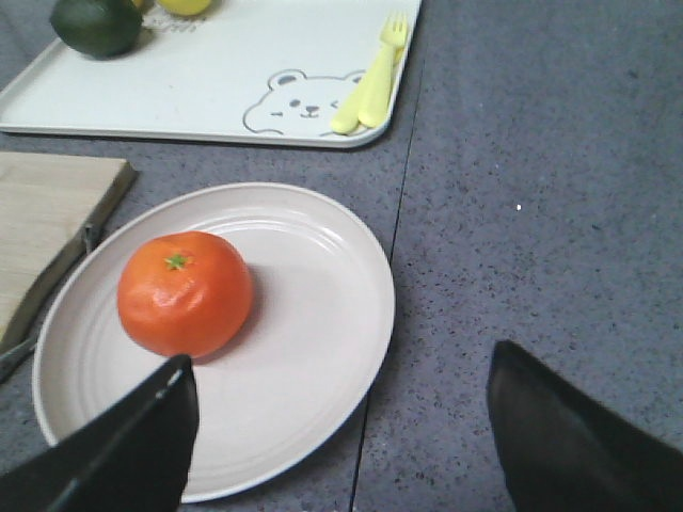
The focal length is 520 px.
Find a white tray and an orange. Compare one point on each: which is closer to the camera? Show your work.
White tray: pixel (200, 77), depth ≈ 49.5 cm
Orange: pixel (186, 288), depth ≈ 26.9 cm
Depths: 26.9 < 49.5
Answer: orange
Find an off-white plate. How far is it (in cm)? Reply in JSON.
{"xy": [281, 388], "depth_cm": 28.3}
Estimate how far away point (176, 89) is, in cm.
48.7
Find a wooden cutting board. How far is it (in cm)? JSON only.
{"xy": [58, 197], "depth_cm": 38.9}
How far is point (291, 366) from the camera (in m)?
0.291
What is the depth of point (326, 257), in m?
0.332
